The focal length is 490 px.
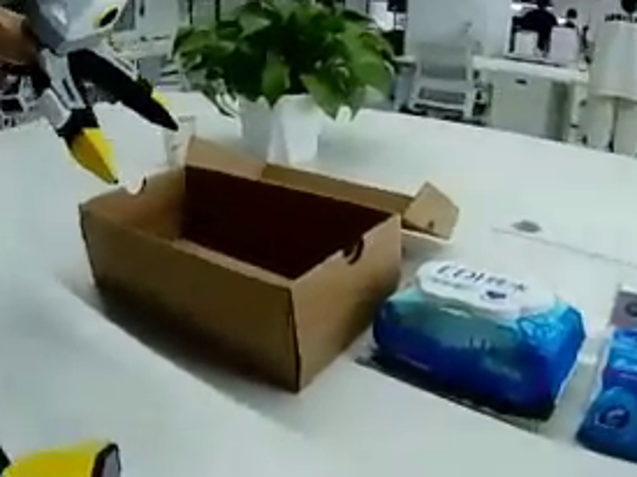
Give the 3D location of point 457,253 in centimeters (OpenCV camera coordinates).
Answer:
(16.0, 1.8, 54.8)

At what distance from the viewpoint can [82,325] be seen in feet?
1.393

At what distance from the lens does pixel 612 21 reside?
84.81 inches

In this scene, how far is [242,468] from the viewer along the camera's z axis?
28.4 centimetres

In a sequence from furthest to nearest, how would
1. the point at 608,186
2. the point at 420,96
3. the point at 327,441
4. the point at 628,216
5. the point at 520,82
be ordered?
the point at 420,96 → the point at 520,82 → the point at 608,186 → the point at 628,216 → the point at 327,441

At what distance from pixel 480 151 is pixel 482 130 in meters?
0.231

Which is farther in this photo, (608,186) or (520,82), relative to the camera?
(520,82)

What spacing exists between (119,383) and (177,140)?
60.2cm

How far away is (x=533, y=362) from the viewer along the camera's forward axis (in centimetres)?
29.5

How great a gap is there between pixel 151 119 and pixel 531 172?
671 mm

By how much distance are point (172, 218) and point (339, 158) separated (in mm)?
420

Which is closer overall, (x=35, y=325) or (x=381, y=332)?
(x=381, y=332)

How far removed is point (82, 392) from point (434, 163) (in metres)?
0.716

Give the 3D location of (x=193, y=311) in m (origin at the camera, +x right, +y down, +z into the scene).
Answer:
(-0.102, 0.059, 0.386)

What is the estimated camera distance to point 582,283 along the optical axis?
47.2 centimetres

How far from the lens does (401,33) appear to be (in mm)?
5407

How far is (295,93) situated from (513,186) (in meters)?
0.396

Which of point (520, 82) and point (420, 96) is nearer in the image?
point (520, 82)

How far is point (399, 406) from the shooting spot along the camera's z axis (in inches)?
13.02

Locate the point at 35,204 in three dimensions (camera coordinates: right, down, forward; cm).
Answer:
(-48.1, -5.3, 72.6)

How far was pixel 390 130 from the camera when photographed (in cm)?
112.0

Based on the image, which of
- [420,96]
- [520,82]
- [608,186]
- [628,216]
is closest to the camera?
[628,216]

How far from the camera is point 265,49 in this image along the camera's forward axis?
2.440ft
